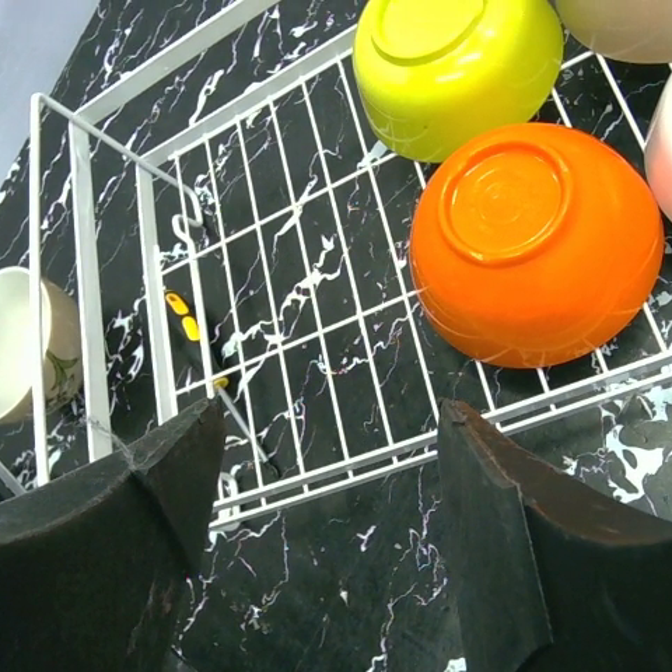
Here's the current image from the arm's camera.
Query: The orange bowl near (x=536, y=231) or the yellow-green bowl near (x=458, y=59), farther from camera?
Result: the yellow-green bowl
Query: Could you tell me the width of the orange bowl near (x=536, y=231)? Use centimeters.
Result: around 10.6 cm
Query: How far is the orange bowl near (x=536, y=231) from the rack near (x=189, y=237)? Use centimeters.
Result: around 26.6 cm
